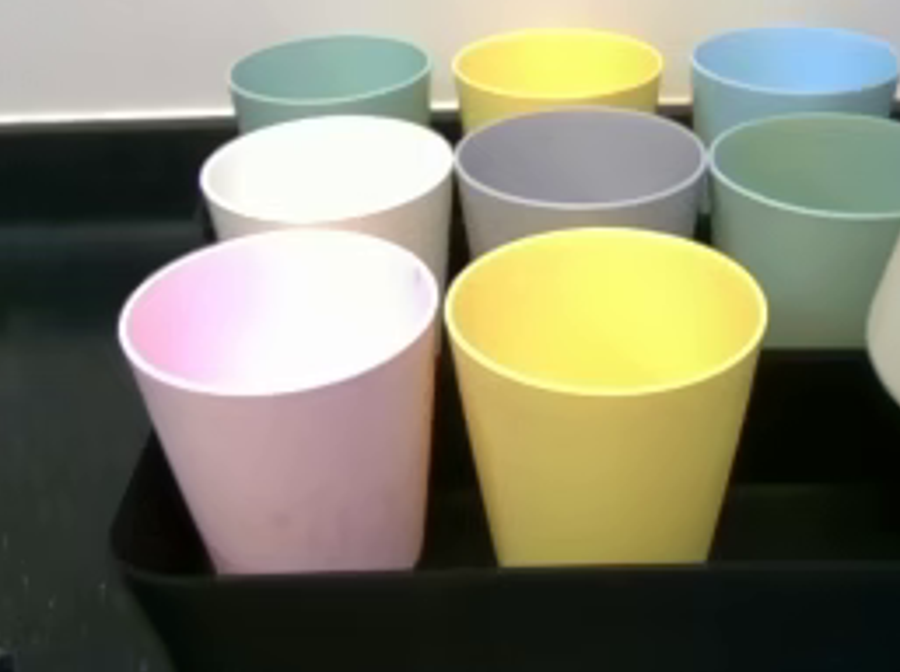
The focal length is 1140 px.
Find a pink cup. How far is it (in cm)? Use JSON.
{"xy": [288, 306], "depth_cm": 32.9}
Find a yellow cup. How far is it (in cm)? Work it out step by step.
Pixel: (607, 320)
Opposite edges: (603, 228), (611, 561)
Size in pixels = sqrt((611 - 603)^2 + (561 - 228)^2) = 333 px
Actual size ≈ 9.6 cm
Distance = focal length * actual size / size in pixels = 1140 * 9.6 / 333 = 32.9 cm
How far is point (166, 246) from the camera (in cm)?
53.4
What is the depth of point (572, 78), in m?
0.495
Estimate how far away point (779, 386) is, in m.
0.353
